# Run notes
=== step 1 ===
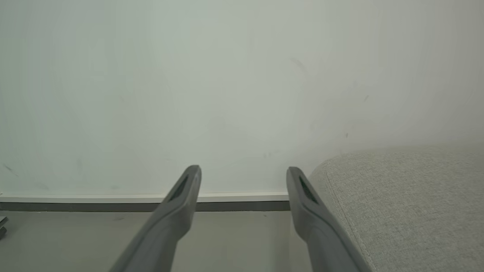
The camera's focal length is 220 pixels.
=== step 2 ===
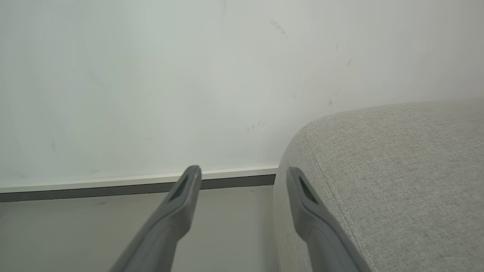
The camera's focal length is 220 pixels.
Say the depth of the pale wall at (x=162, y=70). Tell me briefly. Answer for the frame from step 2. That's 0.51 meters.
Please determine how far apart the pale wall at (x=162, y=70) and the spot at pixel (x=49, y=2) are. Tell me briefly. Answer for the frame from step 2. Roughly 0.25 meters in a straight line.
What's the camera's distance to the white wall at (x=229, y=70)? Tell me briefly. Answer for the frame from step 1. The depth is 0.51 meters.
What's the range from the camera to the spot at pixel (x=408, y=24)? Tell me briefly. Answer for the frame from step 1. I'd estimate 0.45 meters.
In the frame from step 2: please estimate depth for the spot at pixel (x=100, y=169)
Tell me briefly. I'd estimate 0.65 meters.
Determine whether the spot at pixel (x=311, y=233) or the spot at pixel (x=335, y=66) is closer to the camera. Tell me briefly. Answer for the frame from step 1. The spot at pixel (x=311, y=233) is nearer.
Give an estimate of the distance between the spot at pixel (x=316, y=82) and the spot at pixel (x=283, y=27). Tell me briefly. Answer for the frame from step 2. My estimate is 0.14 meters.
